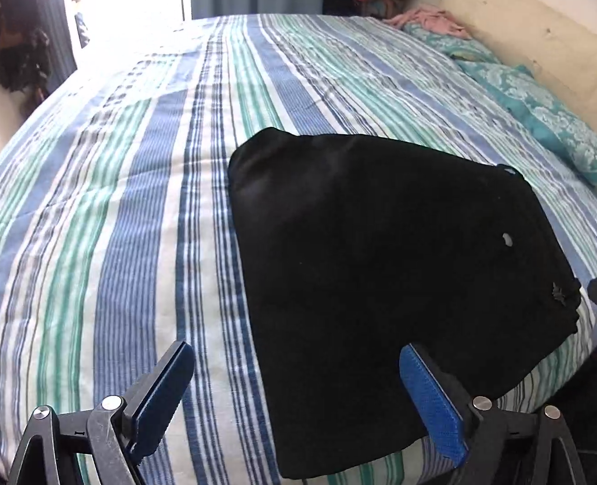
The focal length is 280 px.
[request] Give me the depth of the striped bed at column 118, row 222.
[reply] 22.2 cm
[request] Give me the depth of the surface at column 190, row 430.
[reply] 12.4 cm
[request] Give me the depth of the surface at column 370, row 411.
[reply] 13.3 cm
